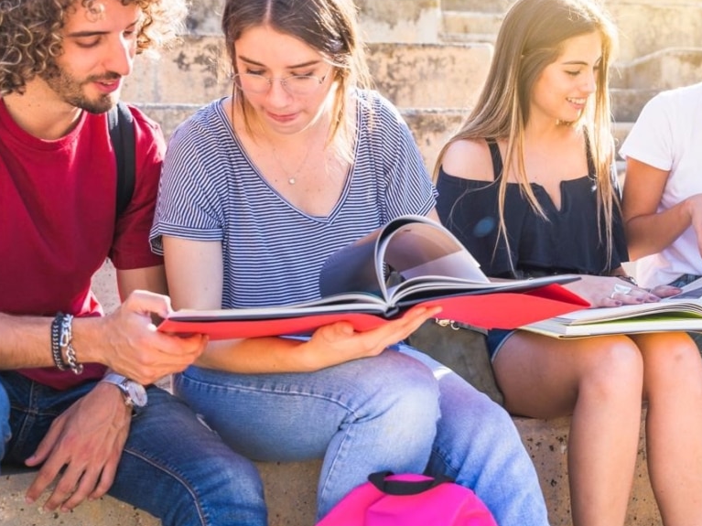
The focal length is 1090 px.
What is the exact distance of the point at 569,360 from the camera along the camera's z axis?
1979 millimetres

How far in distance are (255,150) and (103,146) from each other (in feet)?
0.86

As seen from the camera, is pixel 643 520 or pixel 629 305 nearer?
pixel 629 305

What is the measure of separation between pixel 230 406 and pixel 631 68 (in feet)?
13.4

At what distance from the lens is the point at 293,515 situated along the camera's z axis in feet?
6.72

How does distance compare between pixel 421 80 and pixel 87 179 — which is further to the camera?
pixel 421 80

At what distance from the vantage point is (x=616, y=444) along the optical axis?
1.90 meters

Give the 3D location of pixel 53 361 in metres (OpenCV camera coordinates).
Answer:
(-0.44, 0.15, 1.69)

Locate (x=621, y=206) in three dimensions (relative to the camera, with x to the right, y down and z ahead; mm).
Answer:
(638, -134, 2539)

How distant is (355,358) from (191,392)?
0.33m

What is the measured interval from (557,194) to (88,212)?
102 cm

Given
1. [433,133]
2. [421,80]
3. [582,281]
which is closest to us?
[582,281]

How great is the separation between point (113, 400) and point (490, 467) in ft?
1.96

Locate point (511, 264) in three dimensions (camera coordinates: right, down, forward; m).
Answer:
(0.33, 0.00, 2.26)

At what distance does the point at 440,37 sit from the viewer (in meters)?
5.86

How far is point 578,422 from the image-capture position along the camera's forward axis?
1.94 metres

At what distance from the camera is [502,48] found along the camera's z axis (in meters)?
2.45

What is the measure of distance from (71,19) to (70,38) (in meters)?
0.03

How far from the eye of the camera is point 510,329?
7.22 ft

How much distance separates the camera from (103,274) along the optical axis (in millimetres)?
2870

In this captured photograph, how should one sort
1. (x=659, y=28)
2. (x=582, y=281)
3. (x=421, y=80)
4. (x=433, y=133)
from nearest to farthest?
1. (x=582, y=281)
2. (x=433, y=133)
3. (x=421, y=80)
4. (x=659, y=28)

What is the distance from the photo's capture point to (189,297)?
185 cm
